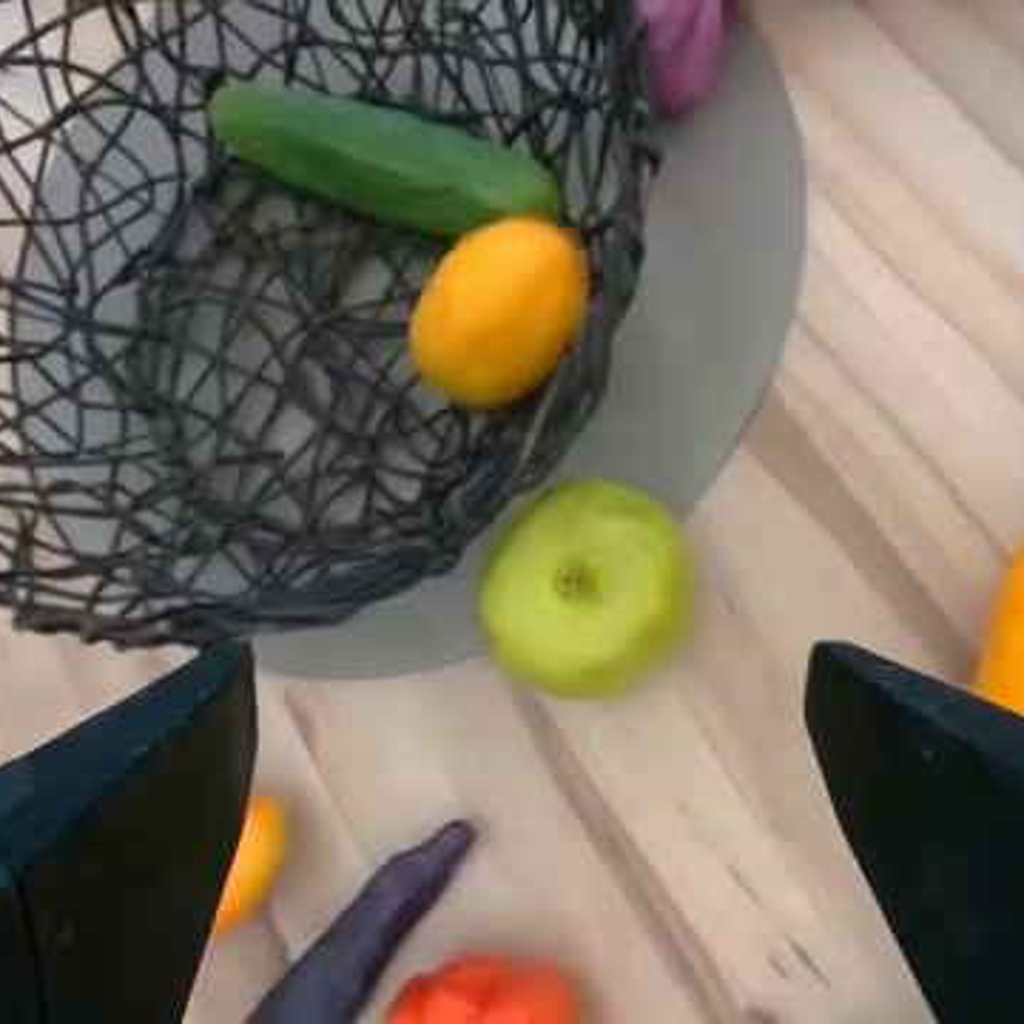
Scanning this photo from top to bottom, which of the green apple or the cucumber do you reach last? the green apple
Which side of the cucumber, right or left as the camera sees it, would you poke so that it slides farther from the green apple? right
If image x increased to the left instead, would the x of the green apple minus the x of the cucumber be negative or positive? negative
